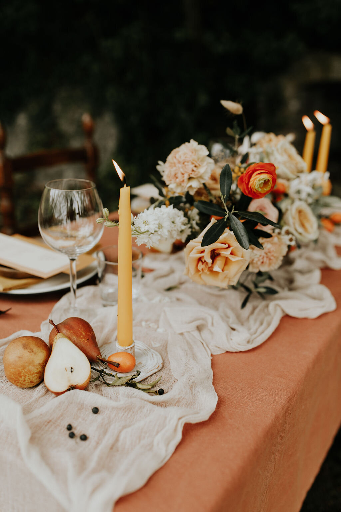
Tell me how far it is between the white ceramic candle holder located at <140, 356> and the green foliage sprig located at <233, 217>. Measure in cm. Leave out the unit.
24.4
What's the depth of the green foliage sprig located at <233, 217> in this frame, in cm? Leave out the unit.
81.6
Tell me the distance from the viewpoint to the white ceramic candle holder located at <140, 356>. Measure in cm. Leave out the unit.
78.9
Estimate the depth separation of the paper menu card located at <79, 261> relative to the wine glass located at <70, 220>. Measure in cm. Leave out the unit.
18.7
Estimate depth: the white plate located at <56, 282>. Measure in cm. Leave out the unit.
98.6
